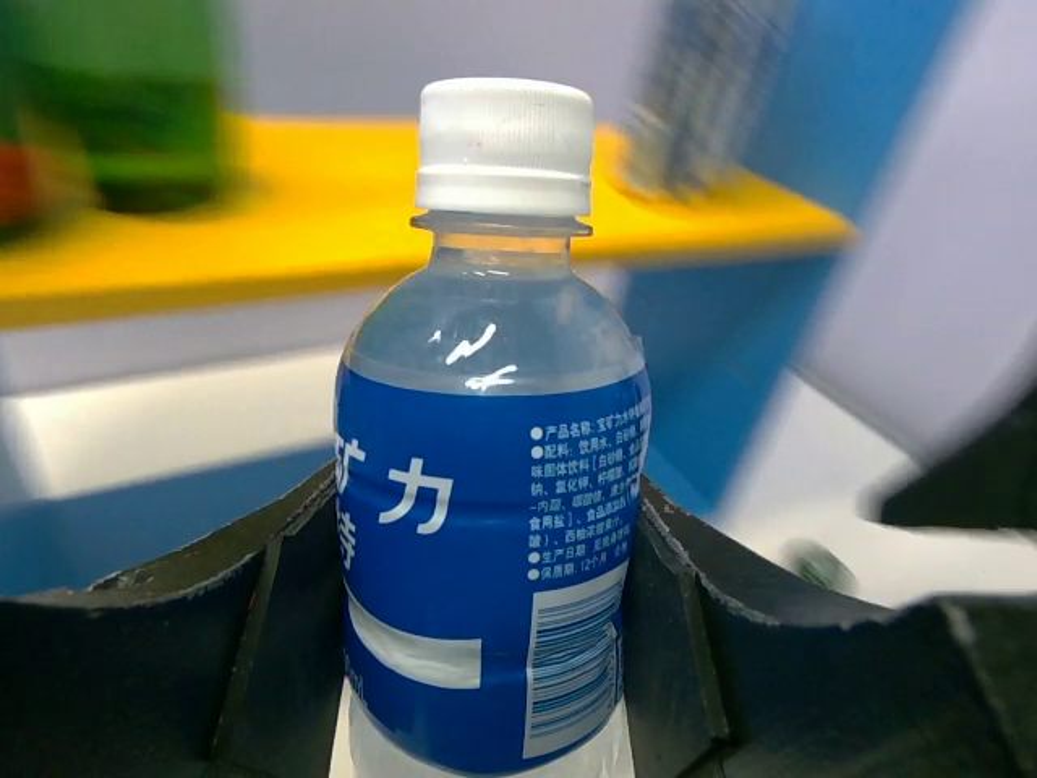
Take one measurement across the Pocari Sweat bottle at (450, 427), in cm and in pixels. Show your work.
Physical span: about 5.5 cm
Opposite edges: (336, 427), (648, 427)
Span in the image = 648 - 336 = 312 px
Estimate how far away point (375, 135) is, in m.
0.38
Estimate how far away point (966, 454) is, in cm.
24.7
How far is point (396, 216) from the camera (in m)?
0.29
